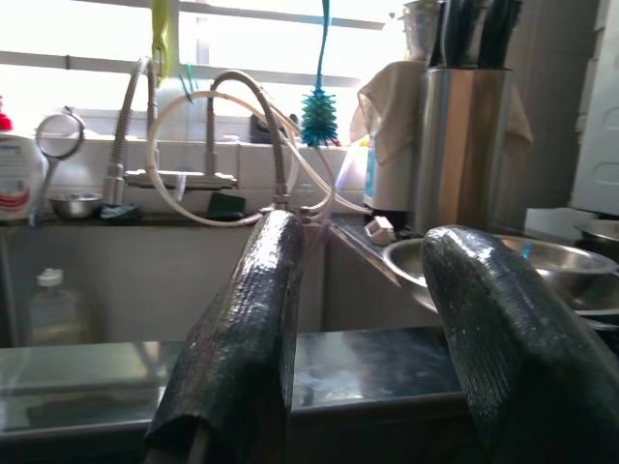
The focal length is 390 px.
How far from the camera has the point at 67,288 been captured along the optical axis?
0.599m

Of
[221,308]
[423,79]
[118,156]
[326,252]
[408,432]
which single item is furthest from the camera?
[326,252]

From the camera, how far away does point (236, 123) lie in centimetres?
77.7

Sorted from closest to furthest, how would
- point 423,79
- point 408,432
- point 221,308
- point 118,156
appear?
point 221,308
point 408,432
point 118,156
point 423,79

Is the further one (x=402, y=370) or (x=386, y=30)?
(x=386, y=30)

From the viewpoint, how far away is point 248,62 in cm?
72.0

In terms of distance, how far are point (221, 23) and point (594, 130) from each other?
0.668 meters

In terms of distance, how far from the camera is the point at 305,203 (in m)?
0.722

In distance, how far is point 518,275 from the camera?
0.067 metres

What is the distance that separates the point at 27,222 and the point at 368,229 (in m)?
0.547

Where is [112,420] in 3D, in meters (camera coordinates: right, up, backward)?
(-0.095, -0.093, -0.182)

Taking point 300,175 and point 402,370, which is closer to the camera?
point 402,370

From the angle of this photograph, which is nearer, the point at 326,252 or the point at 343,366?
the point at 343,366

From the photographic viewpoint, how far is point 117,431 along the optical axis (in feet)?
0.594

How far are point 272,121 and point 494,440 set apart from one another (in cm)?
54.1

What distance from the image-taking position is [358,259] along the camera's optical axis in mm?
525

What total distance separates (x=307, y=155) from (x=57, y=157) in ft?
1.363

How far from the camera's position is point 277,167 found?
56.1 cm

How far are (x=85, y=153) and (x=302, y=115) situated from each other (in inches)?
15.06

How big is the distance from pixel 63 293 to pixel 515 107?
0.777 metres

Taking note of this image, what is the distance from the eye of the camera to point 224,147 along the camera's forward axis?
0.678m

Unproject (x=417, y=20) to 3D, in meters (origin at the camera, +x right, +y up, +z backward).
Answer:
(0.170, 0.328, -0.610)

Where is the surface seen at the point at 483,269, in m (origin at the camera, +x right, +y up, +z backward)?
(0.032, -0.008, -0.071)
